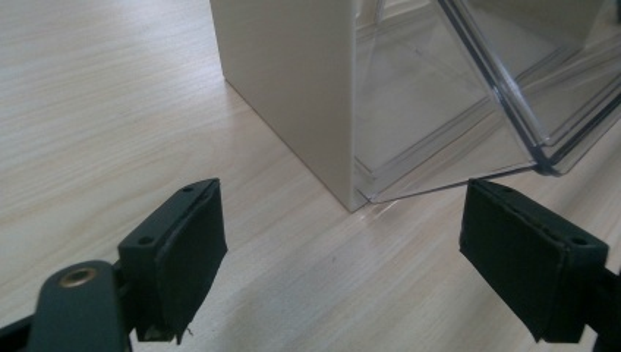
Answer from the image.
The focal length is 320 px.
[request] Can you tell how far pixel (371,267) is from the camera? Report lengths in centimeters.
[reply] 14.1 centimeters.
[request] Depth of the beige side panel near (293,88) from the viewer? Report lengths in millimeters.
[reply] 143 millimeters.
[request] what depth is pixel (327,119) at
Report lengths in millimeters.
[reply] 132 millimeters.
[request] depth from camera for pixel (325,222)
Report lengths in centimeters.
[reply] 15.2 centimeters.
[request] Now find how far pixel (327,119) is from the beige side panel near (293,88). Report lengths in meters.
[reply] 0.024 meters.
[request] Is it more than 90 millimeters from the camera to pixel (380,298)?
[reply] Yes.
